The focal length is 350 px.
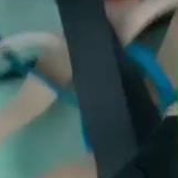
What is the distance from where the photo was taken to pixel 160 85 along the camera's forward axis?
5.04 inches

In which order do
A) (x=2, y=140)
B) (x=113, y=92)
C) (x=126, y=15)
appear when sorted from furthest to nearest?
(x=2, y=140) → (x=126, y=15) → (x=113, y=92)

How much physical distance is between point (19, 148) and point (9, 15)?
0.059m

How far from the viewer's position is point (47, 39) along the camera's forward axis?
0.477 feet

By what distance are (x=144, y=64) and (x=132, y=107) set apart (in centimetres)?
2.2

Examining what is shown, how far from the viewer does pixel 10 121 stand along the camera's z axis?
155mm

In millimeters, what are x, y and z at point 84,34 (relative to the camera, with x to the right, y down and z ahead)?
(-1, -17, 110)

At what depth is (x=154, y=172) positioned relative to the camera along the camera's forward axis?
0.227ft

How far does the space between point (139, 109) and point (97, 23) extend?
3.1cm

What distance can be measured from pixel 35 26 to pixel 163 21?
0.058 m

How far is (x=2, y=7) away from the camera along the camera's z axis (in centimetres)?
16.7

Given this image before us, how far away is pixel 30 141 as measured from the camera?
16.3 cm

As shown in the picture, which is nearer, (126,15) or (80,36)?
(80,36)

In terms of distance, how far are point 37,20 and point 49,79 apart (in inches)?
1.24

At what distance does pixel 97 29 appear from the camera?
0.110m

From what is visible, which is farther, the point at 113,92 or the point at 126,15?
the point at 126,15

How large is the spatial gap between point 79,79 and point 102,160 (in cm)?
2.6

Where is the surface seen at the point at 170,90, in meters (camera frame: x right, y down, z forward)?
(0.031, 0.000, 0.129)

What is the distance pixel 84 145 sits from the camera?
0.496 feet

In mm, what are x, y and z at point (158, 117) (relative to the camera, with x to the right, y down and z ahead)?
(24, 10, 121)

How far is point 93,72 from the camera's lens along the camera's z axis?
11.1 centimetres

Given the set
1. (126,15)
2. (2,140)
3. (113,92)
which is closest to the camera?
(113,92)
